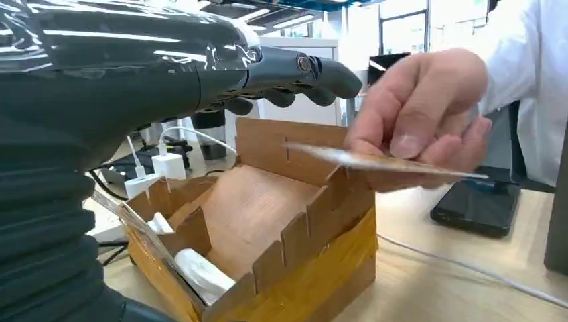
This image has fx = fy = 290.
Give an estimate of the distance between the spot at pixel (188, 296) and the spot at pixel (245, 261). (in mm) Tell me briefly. ~71mm
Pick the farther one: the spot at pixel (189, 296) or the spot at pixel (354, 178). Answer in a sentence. The spot at pixel (354, 178) is more distant.
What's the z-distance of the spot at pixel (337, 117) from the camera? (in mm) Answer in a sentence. It's roughly 583mm from the lens.
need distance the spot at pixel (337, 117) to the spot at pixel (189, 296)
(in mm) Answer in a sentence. It comes to 477mm.
